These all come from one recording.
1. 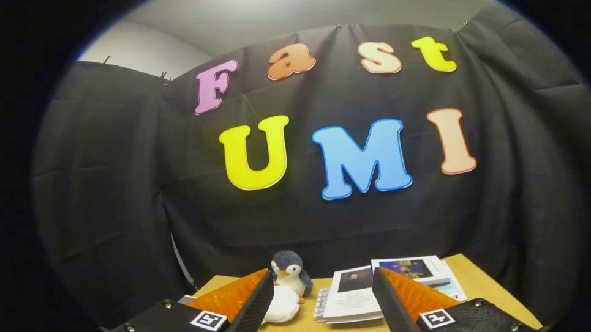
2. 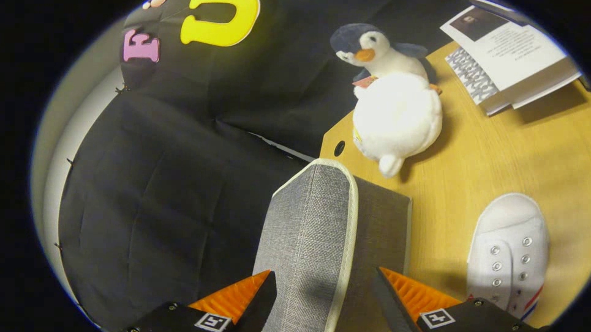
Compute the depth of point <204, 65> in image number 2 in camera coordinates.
About 67.1 centimeters.
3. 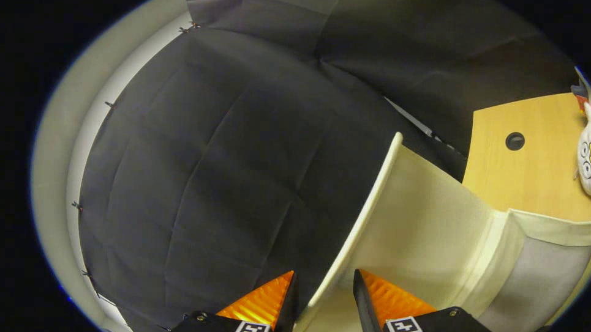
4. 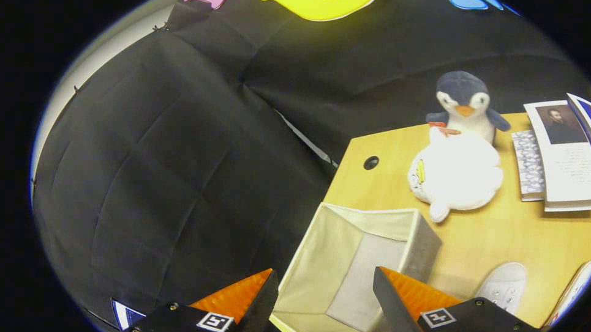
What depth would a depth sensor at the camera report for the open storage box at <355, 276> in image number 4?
38.3 centimeters or so.
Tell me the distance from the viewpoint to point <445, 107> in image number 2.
31.7 centimeters.
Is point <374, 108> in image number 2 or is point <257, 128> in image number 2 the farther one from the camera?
My answer is point <257, 128> in image number 2.
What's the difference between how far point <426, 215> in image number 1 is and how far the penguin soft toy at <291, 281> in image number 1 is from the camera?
12.1 centimeters, approximately.
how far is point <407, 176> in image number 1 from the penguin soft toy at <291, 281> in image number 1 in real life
63.1 centimeters
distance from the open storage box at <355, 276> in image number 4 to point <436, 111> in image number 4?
That's roughly 61.3 centimeters.
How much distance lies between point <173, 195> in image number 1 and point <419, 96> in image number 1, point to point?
My estimate is 138.3 centimeters.
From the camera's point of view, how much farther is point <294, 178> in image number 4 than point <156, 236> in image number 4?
Looks like 38.1 centimeters.
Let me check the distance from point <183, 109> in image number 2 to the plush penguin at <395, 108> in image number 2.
roughly 109.4 centimeters
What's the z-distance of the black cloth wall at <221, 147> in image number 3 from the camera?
About 67.0 centimeters from the camera.
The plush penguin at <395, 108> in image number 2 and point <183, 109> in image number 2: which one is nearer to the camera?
The plush penguin at <395, 108> in image number 2 is closer to the camera.
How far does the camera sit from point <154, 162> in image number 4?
Somewhere near 68.0 centimeters.
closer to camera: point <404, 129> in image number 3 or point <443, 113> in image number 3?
Point <443, 113> in image number 3 is closer to the camera.
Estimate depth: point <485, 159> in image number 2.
Close to 20.4 centimeters.
